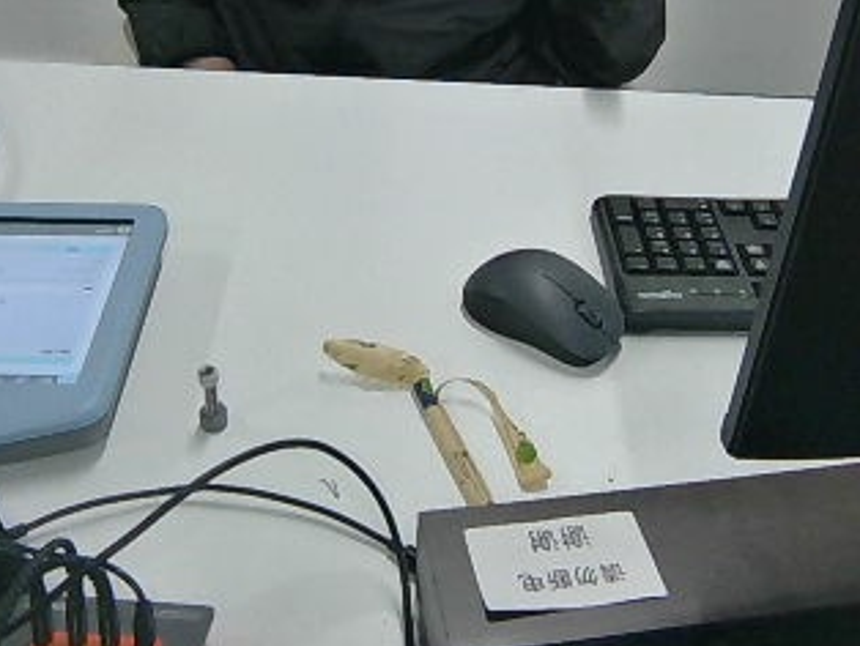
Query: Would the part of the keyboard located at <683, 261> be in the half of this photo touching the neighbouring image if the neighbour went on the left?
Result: no
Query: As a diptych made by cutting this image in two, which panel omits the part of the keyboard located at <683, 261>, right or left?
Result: left
